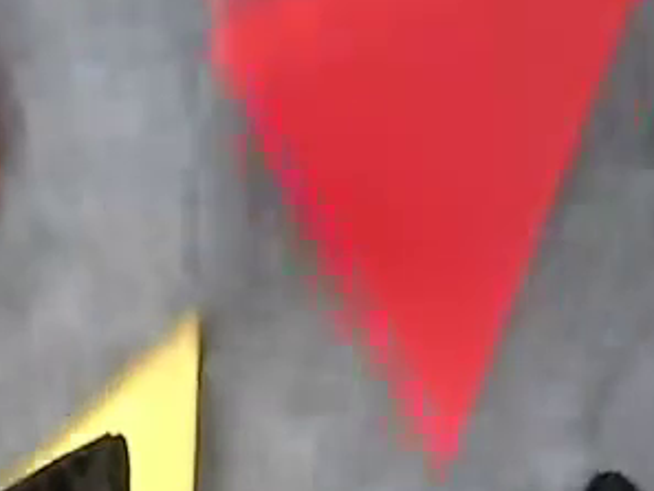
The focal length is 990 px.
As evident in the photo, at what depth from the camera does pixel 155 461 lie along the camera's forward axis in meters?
0.149

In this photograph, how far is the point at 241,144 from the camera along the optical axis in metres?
0.139

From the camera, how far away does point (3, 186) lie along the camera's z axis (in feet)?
0.449

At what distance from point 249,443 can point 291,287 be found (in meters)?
0.027

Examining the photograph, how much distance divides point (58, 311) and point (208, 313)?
0.073 feet

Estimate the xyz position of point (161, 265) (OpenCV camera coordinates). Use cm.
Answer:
(-2.4, 0.3, 14.3)

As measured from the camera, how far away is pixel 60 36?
132 millimetres

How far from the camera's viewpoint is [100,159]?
0.137 m

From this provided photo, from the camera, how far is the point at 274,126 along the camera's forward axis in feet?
0.448

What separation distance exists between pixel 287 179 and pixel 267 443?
0.042m

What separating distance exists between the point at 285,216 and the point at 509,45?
0.037 meters

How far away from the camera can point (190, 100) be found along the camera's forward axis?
0.136 meters

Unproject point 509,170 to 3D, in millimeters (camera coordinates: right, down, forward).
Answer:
(25, -10, 141)

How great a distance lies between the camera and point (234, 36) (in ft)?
0.435

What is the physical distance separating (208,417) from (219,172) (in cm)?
3.9

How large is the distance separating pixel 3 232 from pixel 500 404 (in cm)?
7.9

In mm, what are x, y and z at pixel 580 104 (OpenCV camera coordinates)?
(33, -19, 140)

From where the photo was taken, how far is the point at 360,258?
0.469 feet
